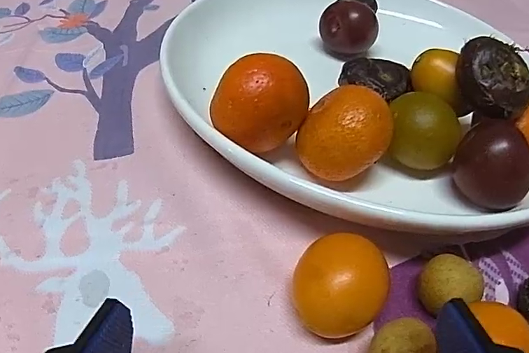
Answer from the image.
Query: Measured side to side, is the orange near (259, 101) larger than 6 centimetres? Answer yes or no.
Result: no
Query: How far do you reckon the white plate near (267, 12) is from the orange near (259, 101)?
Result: roughly 16.0 centimetres
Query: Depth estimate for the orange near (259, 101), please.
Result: Depth: 16.4 centimetres.
